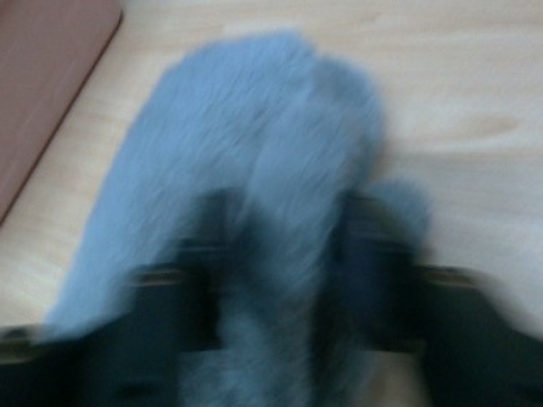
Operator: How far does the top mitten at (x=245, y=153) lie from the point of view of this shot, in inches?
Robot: 4.9 in
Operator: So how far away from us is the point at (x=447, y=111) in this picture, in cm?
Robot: 16.2 cm
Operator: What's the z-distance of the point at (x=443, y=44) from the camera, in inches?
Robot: 7.0 in
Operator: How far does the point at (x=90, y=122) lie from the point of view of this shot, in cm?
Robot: 24.0 cm
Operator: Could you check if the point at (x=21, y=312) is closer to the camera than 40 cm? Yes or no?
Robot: yes
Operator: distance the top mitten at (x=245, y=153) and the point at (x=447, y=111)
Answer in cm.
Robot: 9.5 cm
